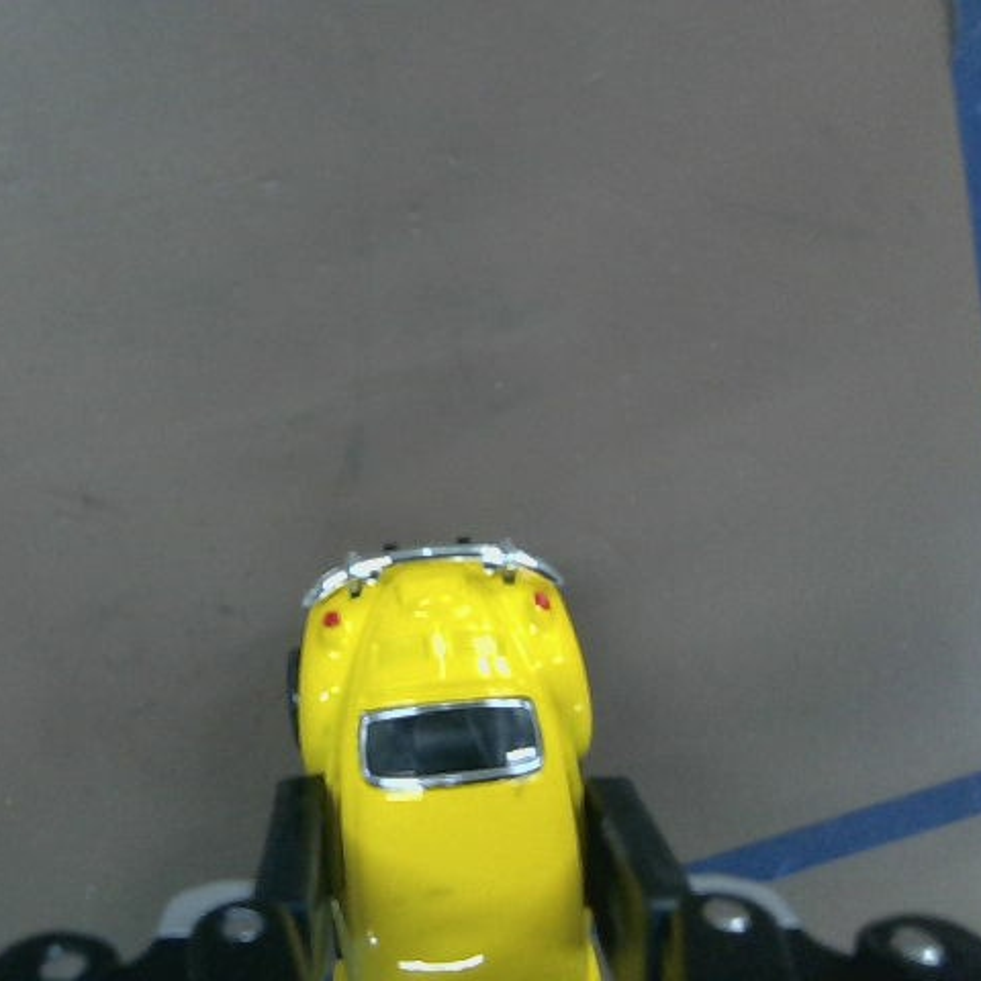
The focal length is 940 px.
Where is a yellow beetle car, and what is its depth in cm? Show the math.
Pixel: (436, 673)
Opposite edges: (305, 768), (581, 759)
Size in the image = sqrt((581 - 305)**2 + (768 - 759)**2) = 276 px
Real size ~ 4.3 cm
Distance = focal length * real size / size in the image = 940 * 4.3 / 276 = 14.6 cm
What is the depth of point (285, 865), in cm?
12.7
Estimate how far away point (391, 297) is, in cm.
16.7
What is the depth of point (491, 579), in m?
0.15
